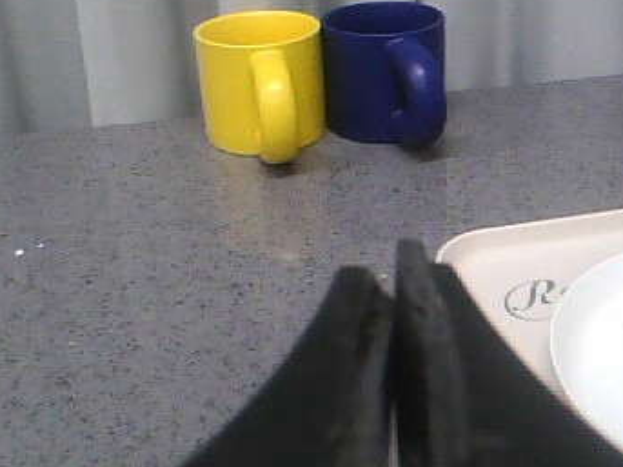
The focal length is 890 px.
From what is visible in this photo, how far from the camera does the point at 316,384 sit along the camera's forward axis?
88 millimetres

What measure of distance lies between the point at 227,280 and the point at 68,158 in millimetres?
216

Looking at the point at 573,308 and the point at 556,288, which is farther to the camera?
the point at 556,288

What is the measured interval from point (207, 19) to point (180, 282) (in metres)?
0.271

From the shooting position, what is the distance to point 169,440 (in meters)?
0.381

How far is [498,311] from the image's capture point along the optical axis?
436 mm

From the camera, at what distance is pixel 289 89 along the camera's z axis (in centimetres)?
56.9

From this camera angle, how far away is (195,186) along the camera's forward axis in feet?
1.926

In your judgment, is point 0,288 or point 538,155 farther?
point 538,155

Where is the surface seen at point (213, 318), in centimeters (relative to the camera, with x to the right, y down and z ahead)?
(-4.8, 4.1, 45.4)

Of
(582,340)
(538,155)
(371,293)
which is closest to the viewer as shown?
(371,293)

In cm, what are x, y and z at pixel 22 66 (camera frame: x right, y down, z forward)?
(-22.0, -12.8, 69.4)

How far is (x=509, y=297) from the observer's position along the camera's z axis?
1.461 ft

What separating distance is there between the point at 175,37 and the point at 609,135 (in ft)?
1.088

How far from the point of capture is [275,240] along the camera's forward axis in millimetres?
518

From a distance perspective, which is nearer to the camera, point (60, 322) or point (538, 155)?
point (60, 322)

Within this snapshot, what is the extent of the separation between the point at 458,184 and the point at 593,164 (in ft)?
0.304

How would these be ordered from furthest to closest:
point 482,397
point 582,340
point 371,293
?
point 582,340 > point 371,293 > point 482,397

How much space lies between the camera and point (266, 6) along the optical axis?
659 millimetres

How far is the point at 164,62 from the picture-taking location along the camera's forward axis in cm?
68.1

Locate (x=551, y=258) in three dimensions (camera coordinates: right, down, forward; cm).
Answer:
(12.8, 1.4, 47.2)

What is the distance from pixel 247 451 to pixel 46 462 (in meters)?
0.326

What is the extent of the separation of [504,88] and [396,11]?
0.117 meters
